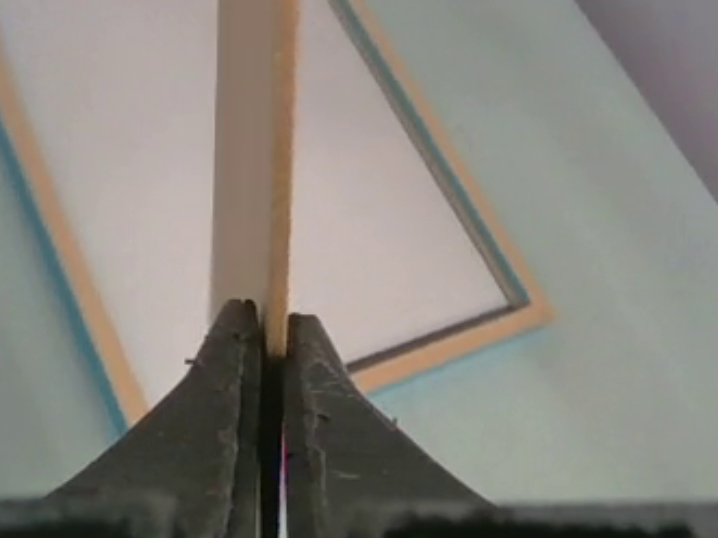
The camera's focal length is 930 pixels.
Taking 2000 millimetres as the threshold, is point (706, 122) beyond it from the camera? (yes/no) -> No.
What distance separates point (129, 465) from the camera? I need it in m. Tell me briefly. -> In this image, the depth of point (129, 465) is roughly 0.084 metres.
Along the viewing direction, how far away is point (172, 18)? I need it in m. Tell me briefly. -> Point (172, 18) appears at a camera distance of 0.708 metres.
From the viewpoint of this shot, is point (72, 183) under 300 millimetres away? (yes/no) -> No.
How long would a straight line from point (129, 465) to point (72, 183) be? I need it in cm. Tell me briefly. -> The distance from point (129, 465) to point (72, 183) is 54.8 centimetres.
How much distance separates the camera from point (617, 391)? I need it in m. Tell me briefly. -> Looking through the camera, point (617, 391) is about 0.728 metres away.
